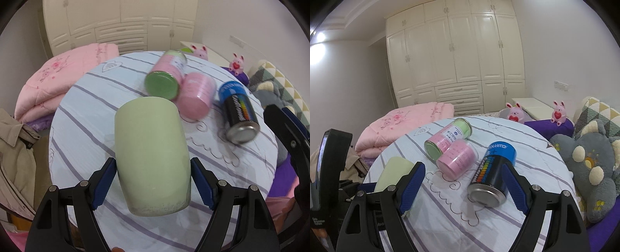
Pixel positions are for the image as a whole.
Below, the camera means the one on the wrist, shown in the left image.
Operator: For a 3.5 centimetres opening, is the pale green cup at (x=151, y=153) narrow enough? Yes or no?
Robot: no
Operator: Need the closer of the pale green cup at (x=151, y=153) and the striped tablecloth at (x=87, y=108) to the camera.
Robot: the pale green cup
